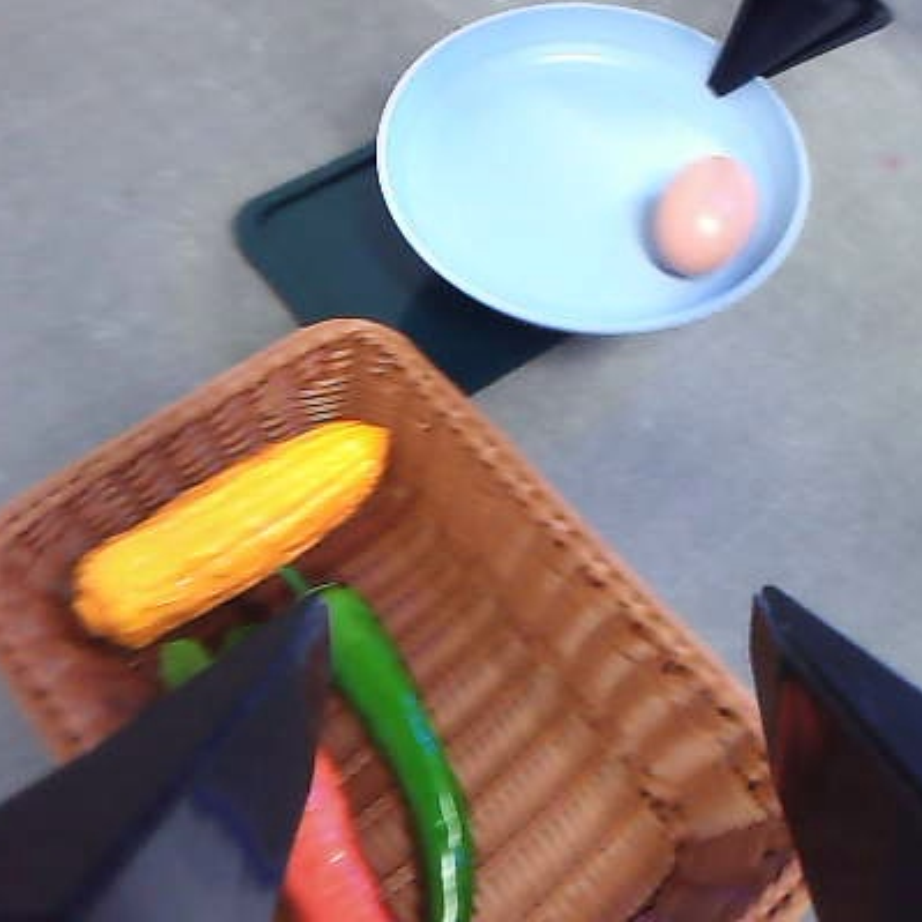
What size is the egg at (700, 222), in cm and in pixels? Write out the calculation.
True size ≈ 6.7 cm
Edges: (664, 266), (745, 168)
Apparent size = √((745 - 664)² + (266 - 168)²) = 127 px
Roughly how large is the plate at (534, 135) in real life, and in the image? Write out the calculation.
True size ≈ 21.9 cm
Edges: (380, 169), (807, 169)
Apparent size = 807 - 380 = 427 px
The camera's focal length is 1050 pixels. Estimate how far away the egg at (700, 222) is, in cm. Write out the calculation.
Distance from the camera = focal length × true size / apparent size = 1050 × 6.7 / 127 = 55.4 cm
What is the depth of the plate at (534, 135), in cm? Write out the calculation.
Distance from the camera = focal length × true size / apparent size = 1050 × 21.9 / 427 = 53.9 cm
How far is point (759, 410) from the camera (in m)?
0.54
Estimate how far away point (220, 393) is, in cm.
44.5
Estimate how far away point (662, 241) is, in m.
0.55
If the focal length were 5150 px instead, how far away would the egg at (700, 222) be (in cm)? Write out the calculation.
Distance from the camera = focal length × true size / apparent size = 5150 × 6.7 / 127 = 271.7 cm
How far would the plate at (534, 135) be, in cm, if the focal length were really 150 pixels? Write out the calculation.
Distance from the camera = focal length × true size / apparent size = 150 × 21.9 / 427 = 7.7 cm
